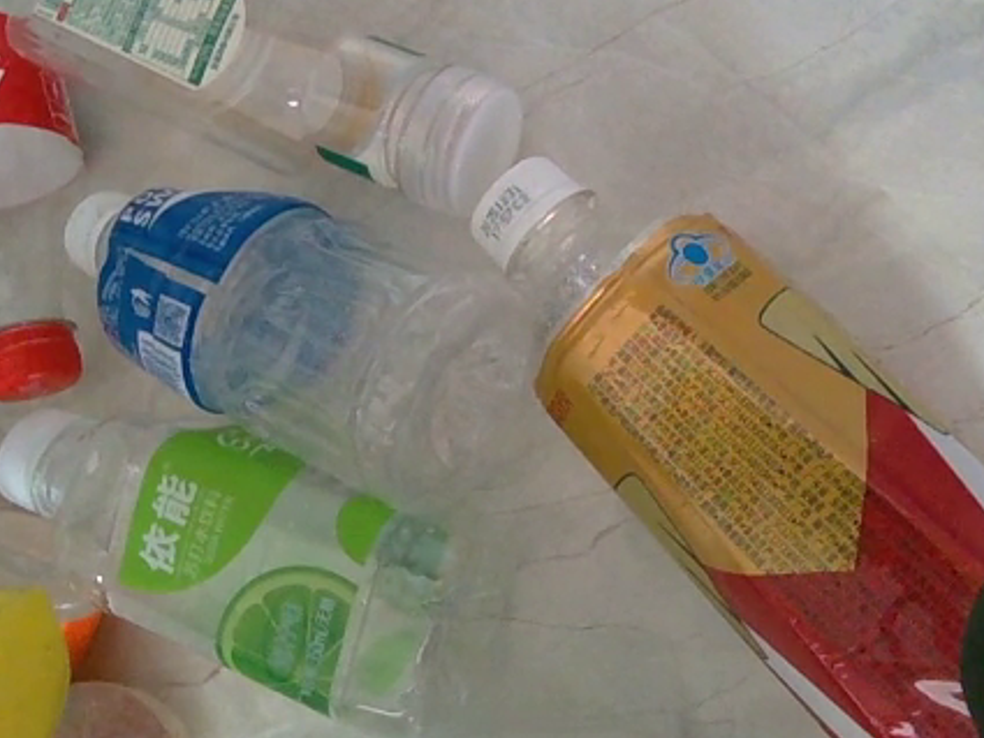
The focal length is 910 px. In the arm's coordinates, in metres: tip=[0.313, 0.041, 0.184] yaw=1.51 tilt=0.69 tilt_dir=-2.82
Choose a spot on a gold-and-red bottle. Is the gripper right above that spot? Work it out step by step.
Gold-and-red bottle: at (820, 505)
Spot straight below the gripper: (666, 526)
Error right in the picture ≈ 0.033 m
Error up in the picture ≈ 0.005 m
Picture right, in the arm's axes = (cos(yaw), sin(yaw)) = (cos(1.51), sin(1.51)) = (0.061, 0.998)
Picture up, in the arm's axes = (-sin(yaw), cos(yaw)) = (-0.998, 0.061)
Move = error right × picture right + error up × picture up = 0.033 × (0.061, 0.998) + 0.005 × (-0.998, 0.061) = (-0.003, 0.033) m
New position = tip + move = (0.313, 0.041) + (-0.003, 0.033) = (0.310, 0.074) m
Length of the move = √((-0.003)² + 0.033²) = 0.033 m
Lined up (within 0.02 m)? 0.033 ≥ 0.02, so no
